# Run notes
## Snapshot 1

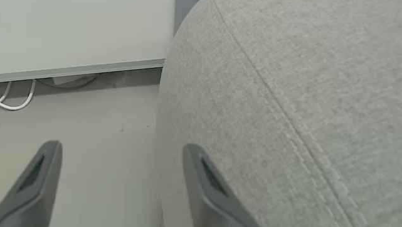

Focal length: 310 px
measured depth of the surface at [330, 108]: 15.6 cm
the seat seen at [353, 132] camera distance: 14.4 cm
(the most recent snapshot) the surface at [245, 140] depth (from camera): 17.1 cm
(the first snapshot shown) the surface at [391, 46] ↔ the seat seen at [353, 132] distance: 6.2 cm
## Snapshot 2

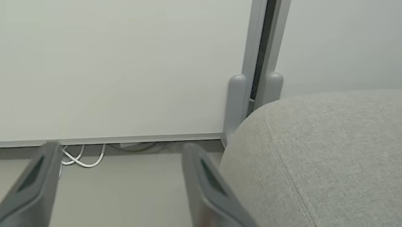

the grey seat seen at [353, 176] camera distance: 31.0 cm
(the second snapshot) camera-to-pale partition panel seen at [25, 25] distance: 59.0 cm
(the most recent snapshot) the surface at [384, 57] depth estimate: 77.9 cm
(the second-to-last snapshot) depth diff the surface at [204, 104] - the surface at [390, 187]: 9.0 cm
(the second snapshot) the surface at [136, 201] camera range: 70.5 cm
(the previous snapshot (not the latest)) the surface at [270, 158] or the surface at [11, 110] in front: The surface at [270, 158]
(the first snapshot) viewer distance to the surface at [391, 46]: 17.9 cm
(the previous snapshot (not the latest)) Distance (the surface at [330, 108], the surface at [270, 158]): 3.5 cm
